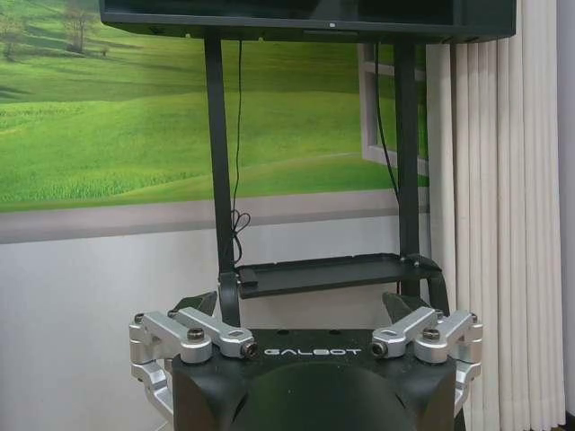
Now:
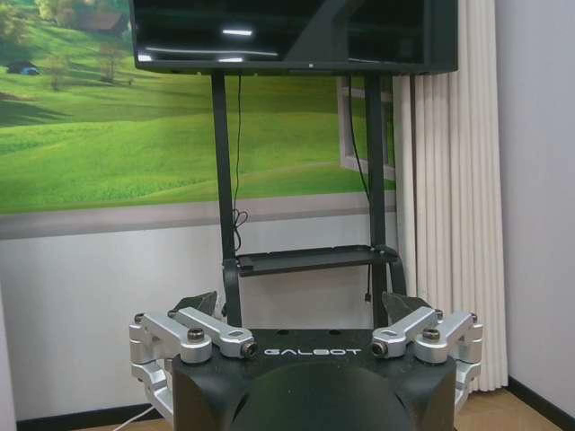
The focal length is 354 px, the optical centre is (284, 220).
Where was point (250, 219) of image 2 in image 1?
[252, 222]
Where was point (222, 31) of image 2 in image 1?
out of view
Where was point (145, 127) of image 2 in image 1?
[124, 109]
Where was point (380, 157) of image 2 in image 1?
[413, 145]
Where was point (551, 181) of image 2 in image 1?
out of view
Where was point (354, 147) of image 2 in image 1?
[381, 135]
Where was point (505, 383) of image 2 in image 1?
[562, 422]
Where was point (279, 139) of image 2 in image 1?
[289, 124]
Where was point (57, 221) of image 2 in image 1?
[13, 224]
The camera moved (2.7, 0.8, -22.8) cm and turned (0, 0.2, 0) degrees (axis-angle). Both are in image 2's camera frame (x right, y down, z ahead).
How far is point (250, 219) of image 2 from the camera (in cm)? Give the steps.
Match in image 1: (252, 222)
Lens distortion: small
With the camera's turn undone = (252, 222) rotated by (0, -0.2, 0) degrees = (251, 222)
Parallax in y = 222 - 219 = 3 px, too small to triangulate
Estimated depth ≈ 126.5 cm
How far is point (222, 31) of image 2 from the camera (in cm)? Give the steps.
Match in image 1: out of view, so can't triangulate
Estimated depth ≈ 95.5 cm
